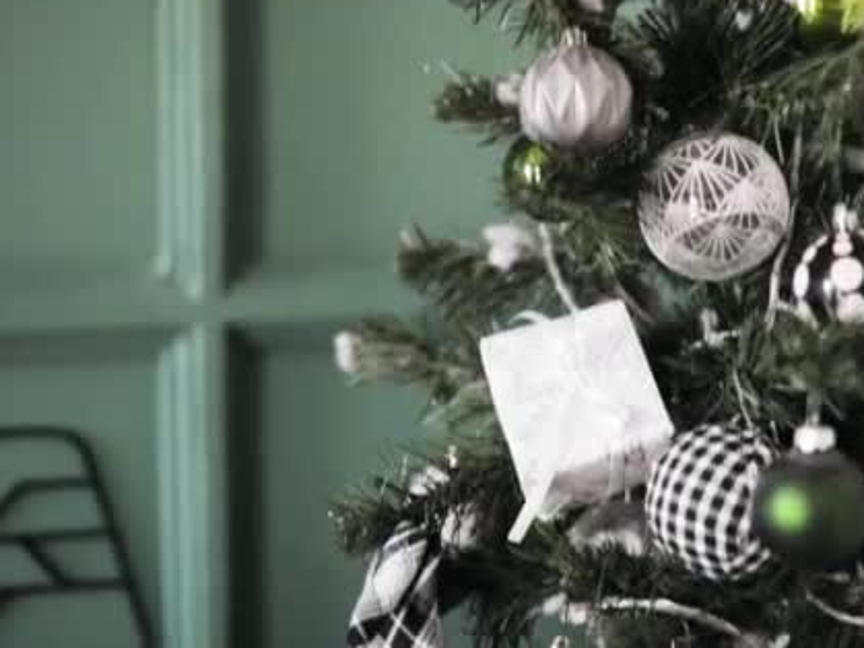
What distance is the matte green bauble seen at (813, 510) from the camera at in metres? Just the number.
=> 1.13
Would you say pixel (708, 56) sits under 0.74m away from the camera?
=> Nope.
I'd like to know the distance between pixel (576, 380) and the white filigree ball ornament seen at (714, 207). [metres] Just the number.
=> 0.13
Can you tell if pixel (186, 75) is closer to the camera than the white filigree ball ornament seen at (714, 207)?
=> Nope.
